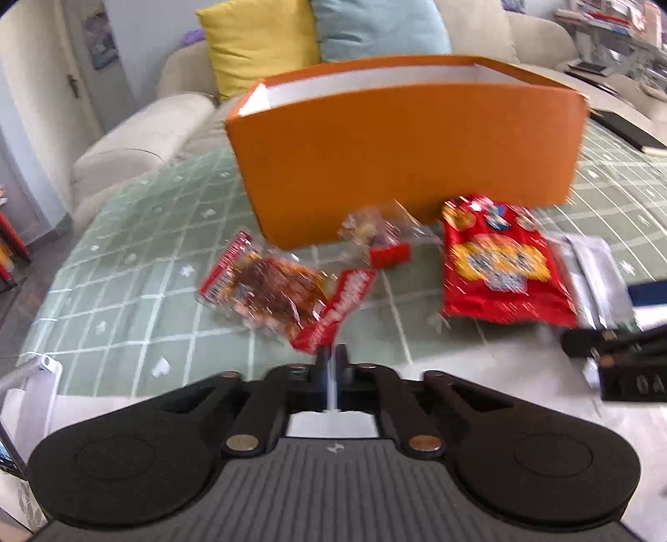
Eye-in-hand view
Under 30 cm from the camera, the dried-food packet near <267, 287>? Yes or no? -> yes
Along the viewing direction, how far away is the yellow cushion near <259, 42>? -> Roughly 79.5 cm.
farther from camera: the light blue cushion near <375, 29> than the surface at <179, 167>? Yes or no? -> yes
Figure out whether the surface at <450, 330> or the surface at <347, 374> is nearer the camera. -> the surface at <347, 374>
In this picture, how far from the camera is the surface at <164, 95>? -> Looks like 93.5 cm.
